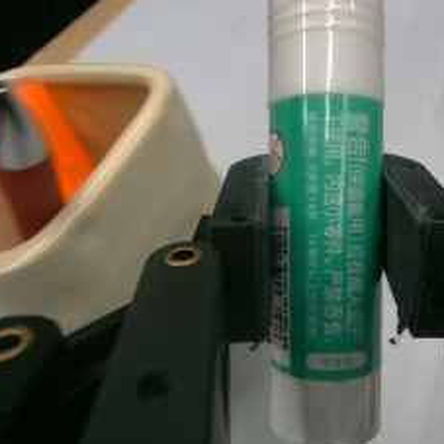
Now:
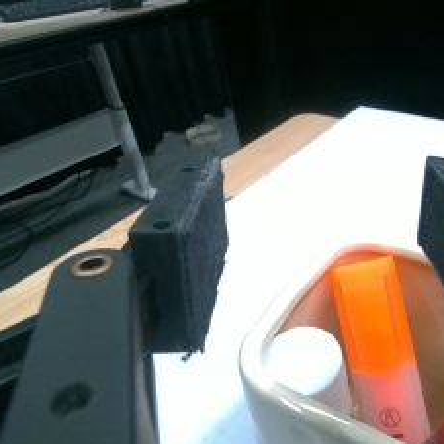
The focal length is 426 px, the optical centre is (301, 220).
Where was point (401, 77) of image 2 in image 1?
out of view
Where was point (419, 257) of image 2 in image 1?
[69, 76]
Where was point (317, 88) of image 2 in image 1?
out of view
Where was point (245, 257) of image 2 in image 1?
hidden
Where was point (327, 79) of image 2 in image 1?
out of view
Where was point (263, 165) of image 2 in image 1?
[77, 49]
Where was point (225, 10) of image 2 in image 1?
out of view
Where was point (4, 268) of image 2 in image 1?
out of view
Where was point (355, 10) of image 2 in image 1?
out of view
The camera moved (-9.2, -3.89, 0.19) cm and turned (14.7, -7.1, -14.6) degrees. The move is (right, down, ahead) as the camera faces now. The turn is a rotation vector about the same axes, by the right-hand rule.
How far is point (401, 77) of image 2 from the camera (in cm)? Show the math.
In image 1: out of view, so can't triangulate
Depth ≈ 106.6 cm
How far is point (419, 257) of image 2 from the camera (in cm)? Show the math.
In image 1: (69, 76)
Lens distortion: small
Without the rotation = (69, 76) rotated by (-14.7, 7.1, 14.6) degrees = (170, 153)
Disparity in x = 170 − 419 = -249 px
Pixels from centre = 170 − 301 = -131 px
Depth = (focal length × move right − pixels from centre × move ahead) / disparity = (426 × (-9.2) − (-131) × 0.19) / (-249) = (-3919.2 − (-24.89)) / (-249) = -3894.31 / (-249) = 15.6 cm
